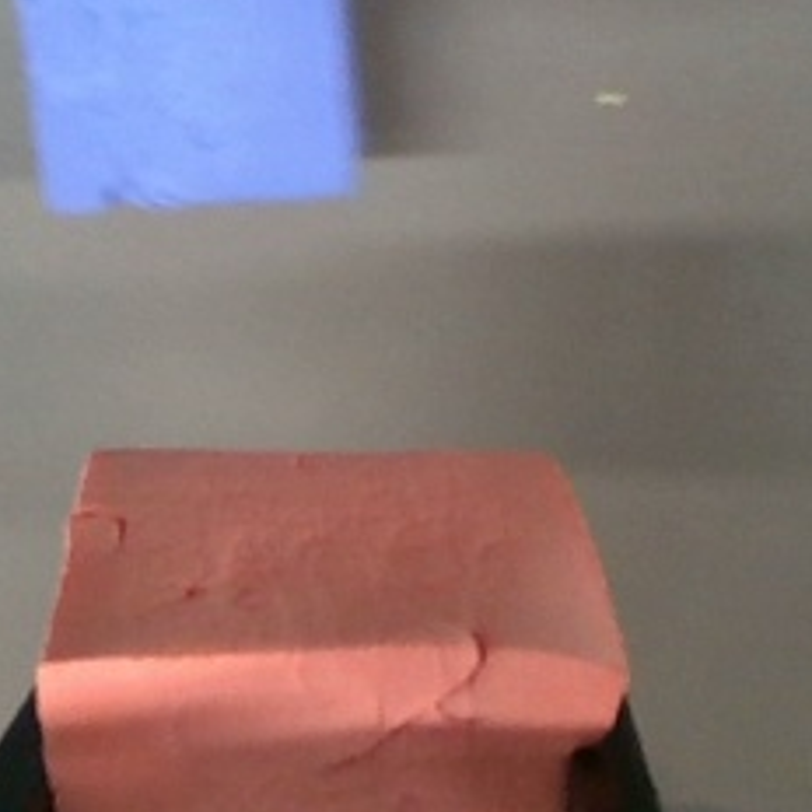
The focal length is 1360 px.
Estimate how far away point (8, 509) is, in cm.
34.6
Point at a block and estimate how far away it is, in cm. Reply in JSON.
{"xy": [320, 761], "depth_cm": 13.6}
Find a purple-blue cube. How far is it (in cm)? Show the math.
Pixel: (187, 47)
Edge pixels: (24, 67), (356, 39)
Apparent size = sqrt((356 - 24)^2 + (67 - 39)^2) = 333 px
Actual size: about 6.3 cm
Depth = focal length * actual size / apparent size = 1360 * 6.3 / 333 = 25.7 cm
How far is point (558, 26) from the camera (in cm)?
31.5
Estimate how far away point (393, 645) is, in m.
0.14
